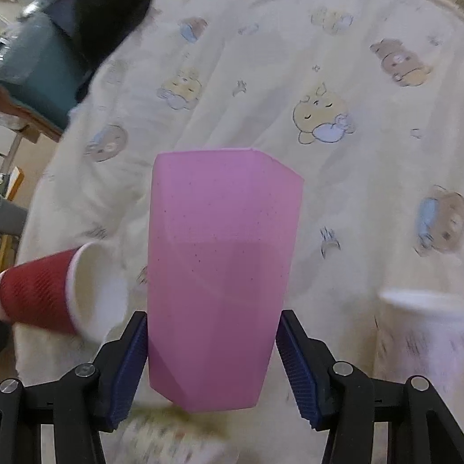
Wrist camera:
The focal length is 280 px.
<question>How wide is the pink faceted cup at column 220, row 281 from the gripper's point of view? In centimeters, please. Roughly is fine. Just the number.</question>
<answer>5</answer>
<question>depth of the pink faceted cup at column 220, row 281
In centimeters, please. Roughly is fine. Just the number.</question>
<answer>9</answer>
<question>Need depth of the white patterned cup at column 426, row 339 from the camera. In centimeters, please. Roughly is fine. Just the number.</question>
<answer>10</answer>
